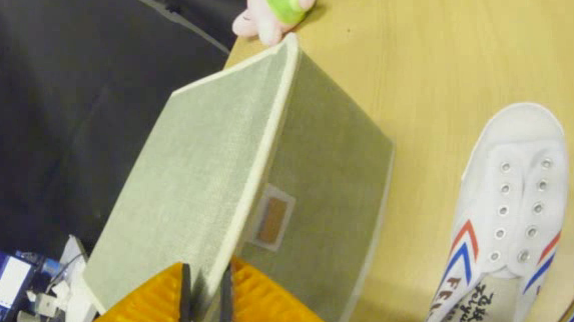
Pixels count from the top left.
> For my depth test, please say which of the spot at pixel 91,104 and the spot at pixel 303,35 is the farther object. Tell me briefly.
The spot at pixel 91,104, by depth.
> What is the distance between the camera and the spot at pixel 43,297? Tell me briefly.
Roughly 29.1 inches from the viewpoint.
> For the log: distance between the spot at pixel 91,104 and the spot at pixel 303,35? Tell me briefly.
About 28.3 inches.
